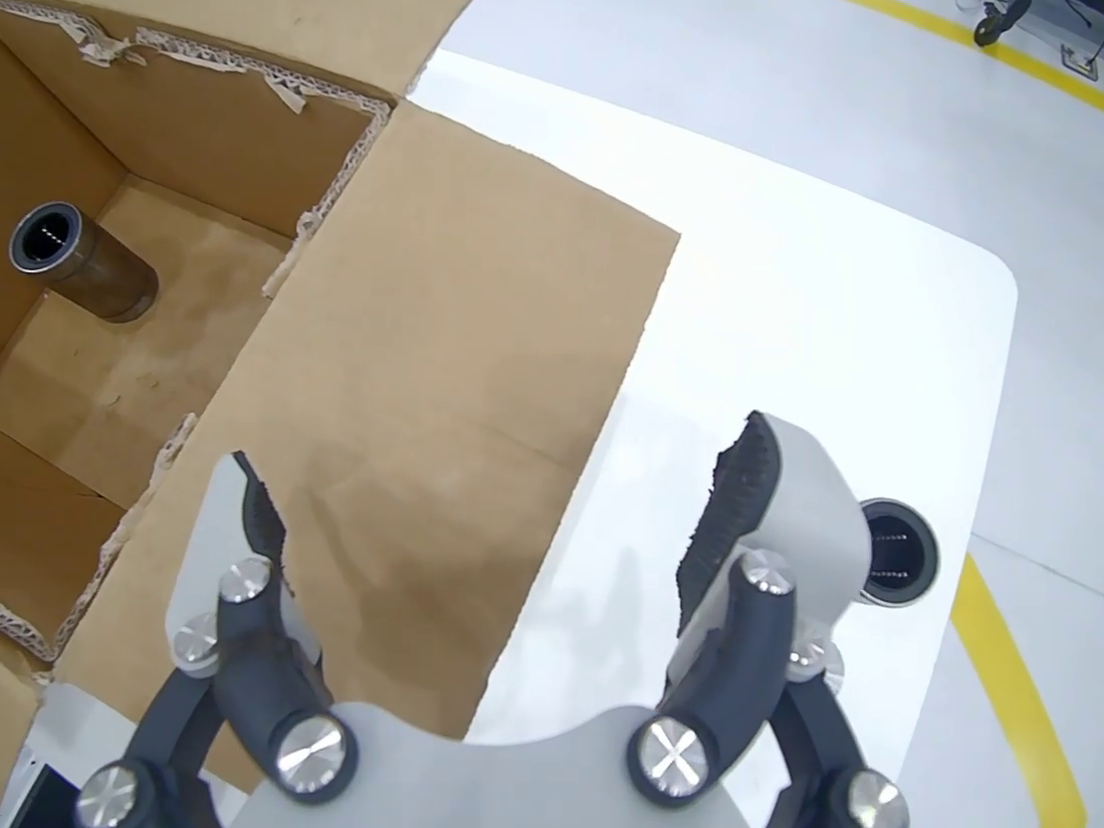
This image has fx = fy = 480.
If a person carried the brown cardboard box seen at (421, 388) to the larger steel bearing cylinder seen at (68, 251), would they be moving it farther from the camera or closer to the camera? farther
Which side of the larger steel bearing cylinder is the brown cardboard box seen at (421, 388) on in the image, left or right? right
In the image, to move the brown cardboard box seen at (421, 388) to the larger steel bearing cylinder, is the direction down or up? up
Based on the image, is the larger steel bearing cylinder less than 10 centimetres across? yes
